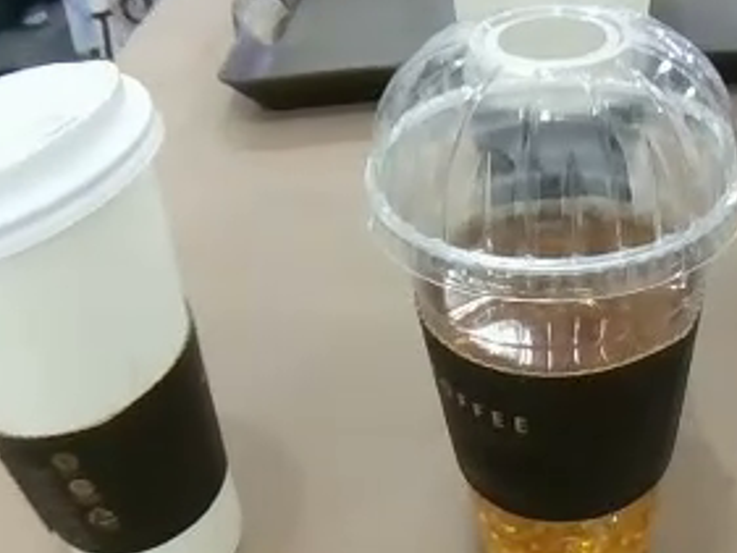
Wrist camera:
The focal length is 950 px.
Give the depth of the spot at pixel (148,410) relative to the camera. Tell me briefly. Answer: Somewhere near 0.263 metres.
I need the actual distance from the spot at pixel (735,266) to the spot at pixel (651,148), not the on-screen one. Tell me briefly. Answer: Looks like 0.245 metres.
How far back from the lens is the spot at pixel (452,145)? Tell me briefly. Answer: The depth is 0.199 metres.
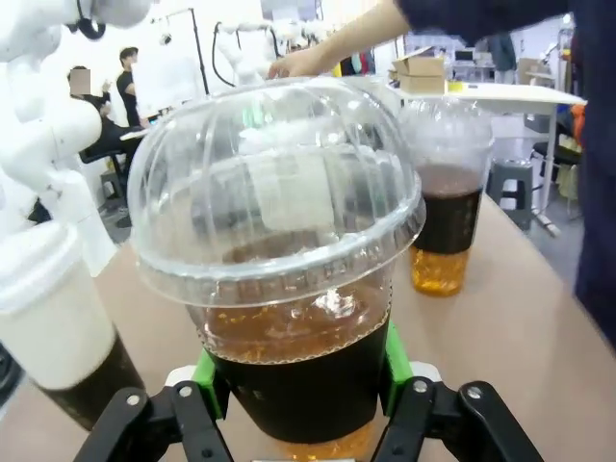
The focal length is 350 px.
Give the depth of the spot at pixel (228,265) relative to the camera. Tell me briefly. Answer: Somewhere near 0.077 metres.
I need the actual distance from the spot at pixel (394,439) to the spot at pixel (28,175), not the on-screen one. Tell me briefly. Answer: Looks like 0.767 metres.
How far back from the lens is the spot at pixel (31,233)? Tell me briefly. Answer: The depth is 0.167 metres.
